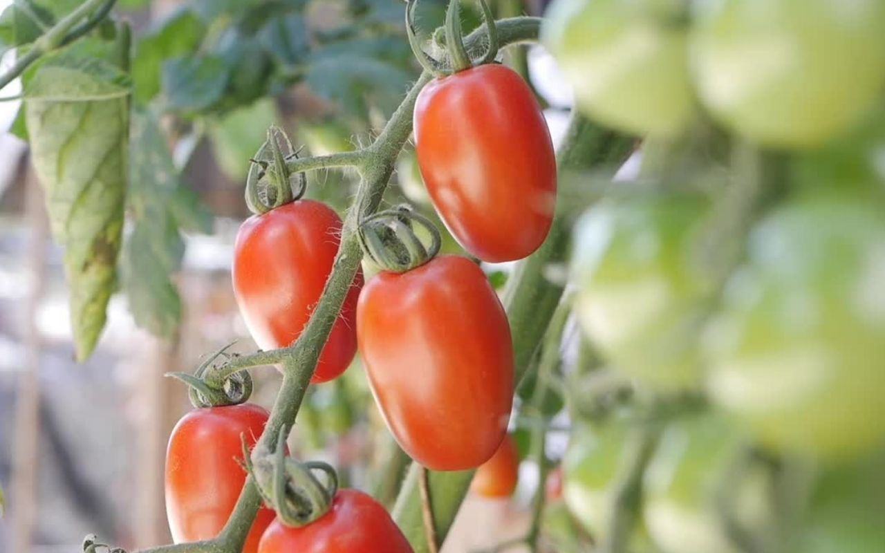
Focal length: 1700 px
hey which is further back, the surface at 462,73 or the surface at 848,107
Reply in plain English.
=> The surface at 462,73.
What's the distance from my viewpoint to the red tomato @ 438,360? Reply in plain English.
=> It's roughly 34.8 cm from the lens.
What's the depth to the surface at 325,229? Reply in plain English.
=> Maybe 39.0 cm.
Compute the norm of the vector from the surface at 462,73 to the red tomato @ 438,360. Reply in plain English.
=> About 6.1 cm.
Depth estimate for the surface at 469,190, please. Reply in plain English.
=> I'd estimate 35.5 cm.
